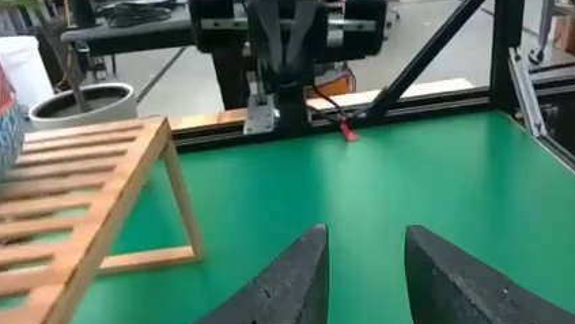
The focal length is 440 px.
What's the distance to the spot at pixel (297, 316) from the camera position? approximately 0.06 metres
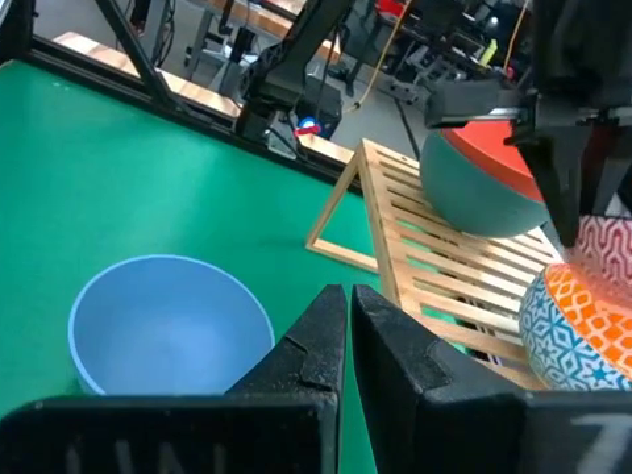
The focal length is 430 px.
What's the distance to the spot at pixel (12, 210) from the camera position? approximately 0.42 metres
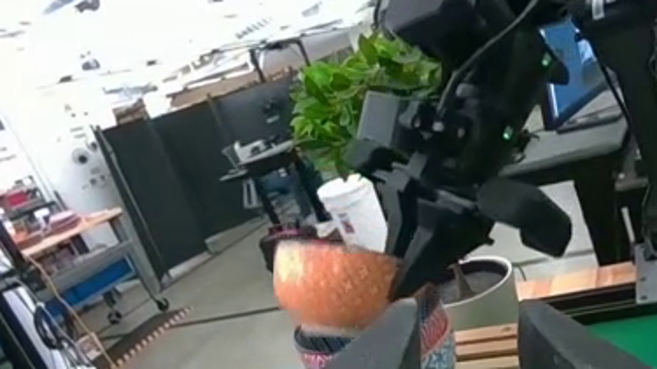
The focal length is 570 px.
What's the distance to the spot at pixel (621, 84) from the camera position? approximately 0.61 metres
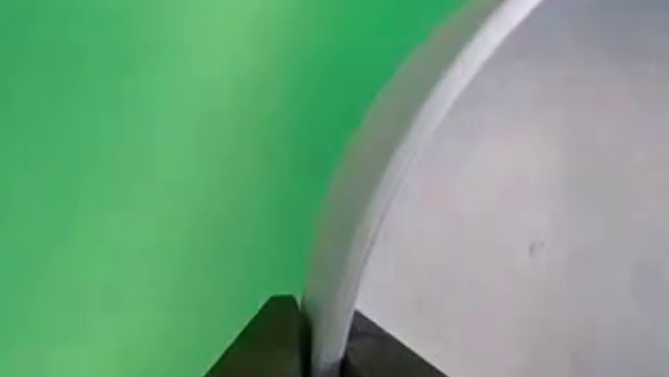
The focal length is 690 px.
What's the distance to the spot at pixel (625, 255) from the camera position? approximately 0.15 metres
